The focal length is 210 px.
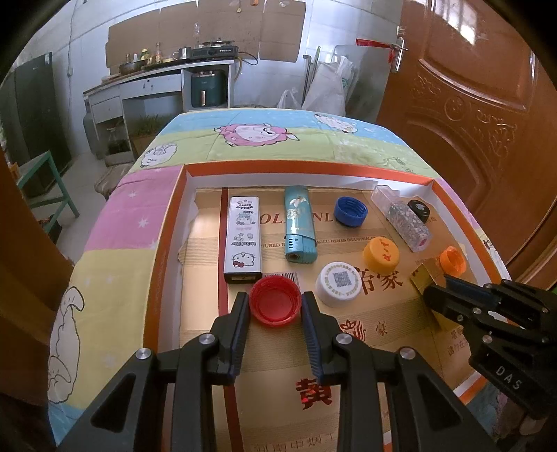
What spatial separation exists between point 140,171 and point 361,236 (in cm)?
26.3

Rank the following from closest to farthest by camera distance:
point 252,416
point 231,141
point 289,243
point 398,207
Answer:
point 252,416 < point 289,243 < point 398,207 < point 231,141

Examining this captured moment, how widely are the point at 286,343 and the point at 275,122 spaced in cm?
37.2

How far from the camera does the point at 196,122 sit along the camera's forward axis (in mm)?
340

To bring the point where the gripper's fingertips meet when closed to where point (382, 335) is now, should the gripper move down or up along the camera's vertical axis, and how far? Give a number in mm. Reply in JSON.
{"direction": "down", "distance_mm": 26}

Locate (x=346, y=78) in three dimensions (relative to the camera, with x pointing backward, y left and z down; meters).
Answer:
(-0.965, -0.424, -1.003)

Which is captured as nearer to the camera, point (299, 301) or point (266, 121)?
point (299, 301)

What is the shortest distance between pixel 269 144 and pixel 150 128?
1685mm

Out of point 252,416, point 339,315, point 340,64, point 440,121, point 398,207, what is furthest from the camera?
point 340,64

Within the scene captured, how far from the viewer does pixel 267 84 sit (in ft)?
4.753

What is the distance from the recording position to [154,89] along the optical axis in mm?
986

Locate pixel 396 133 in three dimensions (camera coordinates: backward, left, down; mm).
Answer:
(-709, -503, -463)

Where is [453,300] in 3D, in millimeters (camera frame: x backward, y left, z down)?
(-104, -120, 39)

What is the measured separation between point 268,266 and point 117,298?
11.4 centimetres

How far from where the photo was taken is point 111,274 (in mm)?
127

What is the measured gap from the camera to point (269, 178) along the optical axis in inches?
7.74

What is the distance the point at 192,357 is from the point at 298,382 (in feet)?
0.217

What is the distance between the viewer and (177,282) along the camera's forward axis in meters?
0.131

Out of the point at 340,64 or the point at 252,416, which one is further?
the point at 340,64

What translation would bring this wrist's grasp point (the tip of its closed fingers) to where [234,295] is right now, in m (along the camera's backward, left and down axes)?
(-0.001, 0.026, -0.001)

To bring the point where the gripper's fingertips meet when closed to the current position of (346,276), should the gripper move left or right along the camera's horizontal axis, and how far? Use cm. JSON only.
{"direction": "right", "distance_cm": 4.5}

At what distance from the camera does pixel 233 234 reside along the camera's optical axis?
0.150 m

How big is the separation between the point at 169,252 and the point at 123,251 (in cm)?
5.6

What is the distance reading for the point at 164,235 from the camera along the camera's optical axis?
125mm

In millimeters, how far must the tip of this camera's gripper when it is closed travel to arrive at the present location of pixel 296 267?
30

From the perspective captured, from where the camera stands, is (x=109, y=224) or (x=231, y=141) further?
(x=231, y=141)

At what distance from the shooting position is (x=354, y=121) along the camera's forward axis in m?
0.441
